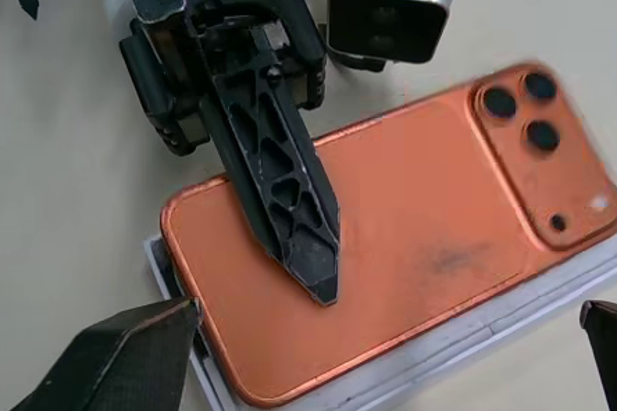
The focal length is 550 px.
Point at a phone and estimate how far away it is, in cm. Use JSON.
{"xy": [475, 186], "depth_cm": 20.2}
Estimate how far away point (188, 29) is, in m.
0.16
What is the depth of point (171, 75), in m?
0.17
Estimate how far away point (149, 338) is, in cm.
7.8
